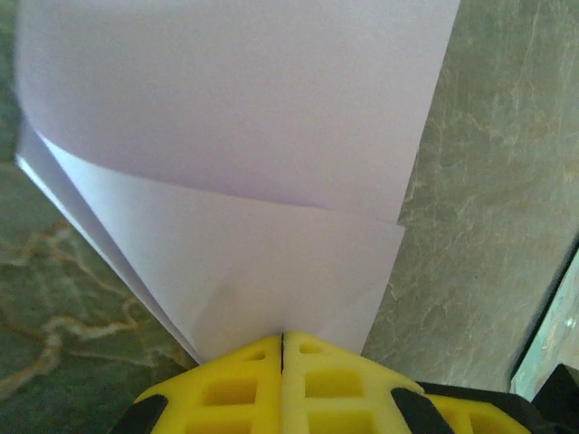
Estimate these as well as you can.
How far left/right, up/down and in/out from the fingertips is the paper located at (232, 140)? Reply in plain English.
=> 1.2 centimeters to the left, 5.5 centimeters up and 0.1 centimeters forward, gripper frame.
